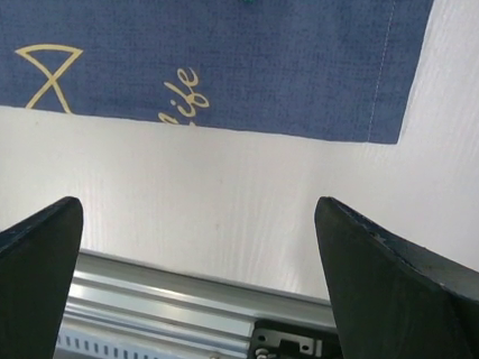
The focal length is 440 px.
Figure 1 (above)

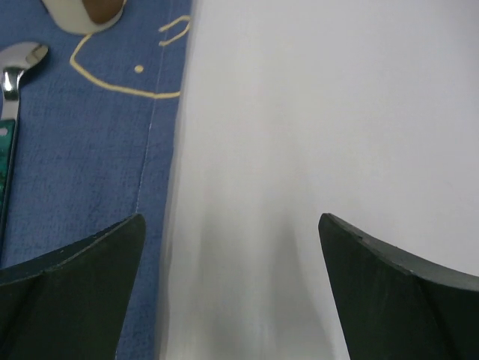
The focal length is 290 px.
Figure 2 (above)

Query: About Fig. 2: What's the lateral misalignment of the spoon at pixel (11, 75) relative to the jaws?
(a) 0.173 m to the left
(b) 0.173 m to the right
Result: a
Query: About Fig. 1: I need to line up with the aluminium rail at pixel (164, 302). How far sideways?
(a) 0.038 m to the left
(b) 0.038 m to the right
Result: a
